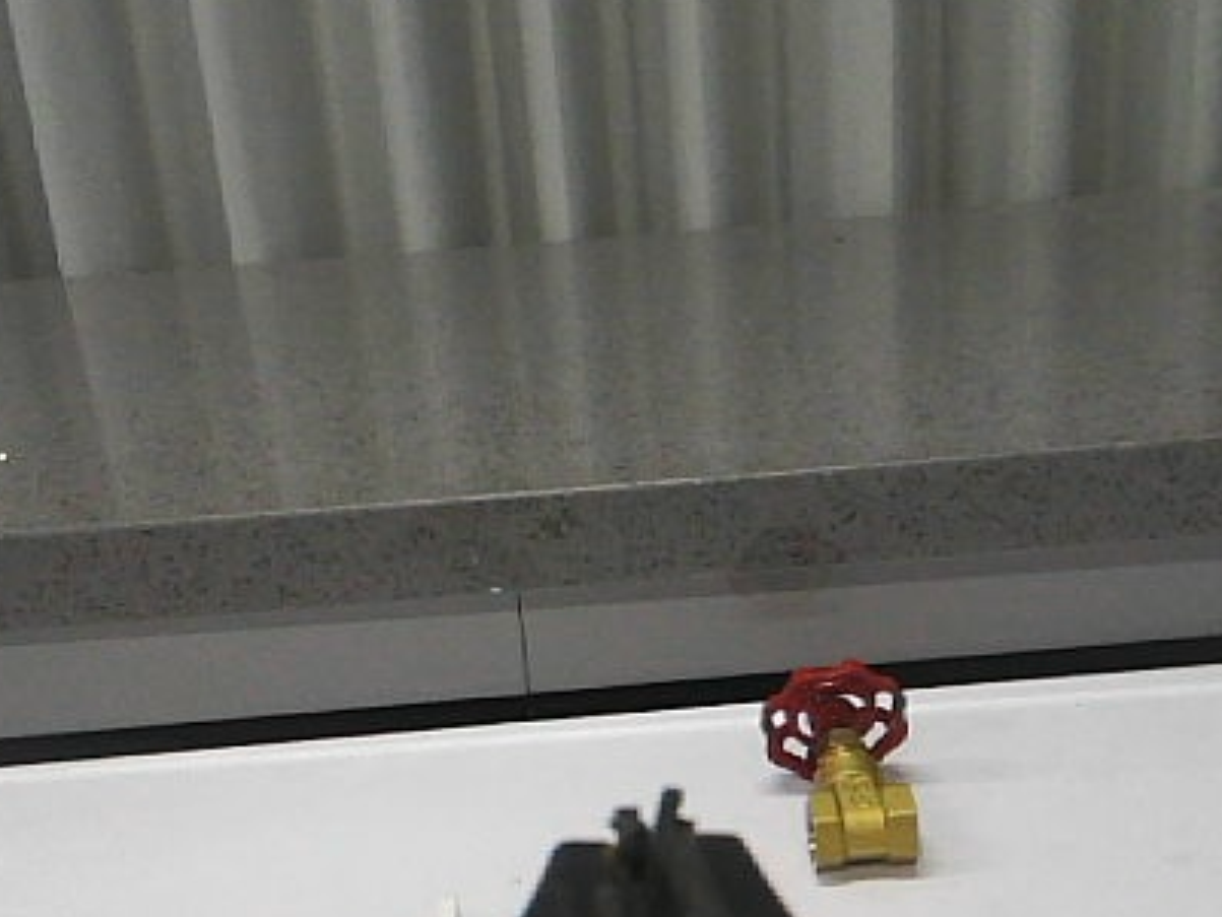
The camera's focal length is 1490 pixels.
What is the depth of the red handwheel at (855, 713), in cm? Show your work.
Real size ≈ 4.9 cm
Opposite edges: (766, 731), (904, 704)
Size in the image = √((904 - 766)² + (731 - 704)²) = 141 px
Distance from the camera = focal length × real size / size in the image = 1490 × 4.9 / 141 = 51.8 cm
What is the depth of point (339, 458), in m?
0.62
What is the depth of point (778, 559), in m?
0.58
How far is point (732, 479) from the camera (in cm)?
56.0
